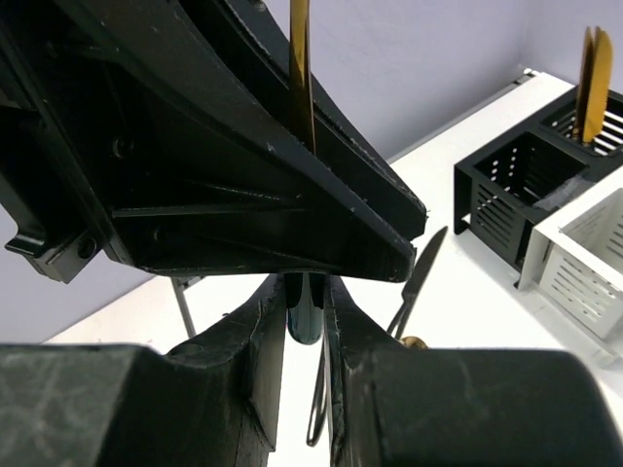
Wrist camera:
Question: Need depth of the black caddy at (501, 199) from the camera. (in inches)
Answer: 15.3 inches, roughly.

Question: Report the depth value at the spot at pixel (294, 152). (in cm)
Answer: It's 8.6 centimeters away.

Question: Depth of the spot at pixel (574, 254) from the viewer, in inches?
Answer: 12.5 inches or so.

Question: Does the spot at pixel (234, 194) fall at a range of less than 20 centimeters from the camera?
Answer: yes

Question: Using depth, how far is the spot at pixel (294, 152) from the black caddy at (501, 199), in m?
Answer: Estimated: 0.358 meters.

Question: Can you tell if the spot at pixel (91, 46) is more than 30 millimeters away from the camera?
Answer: yes

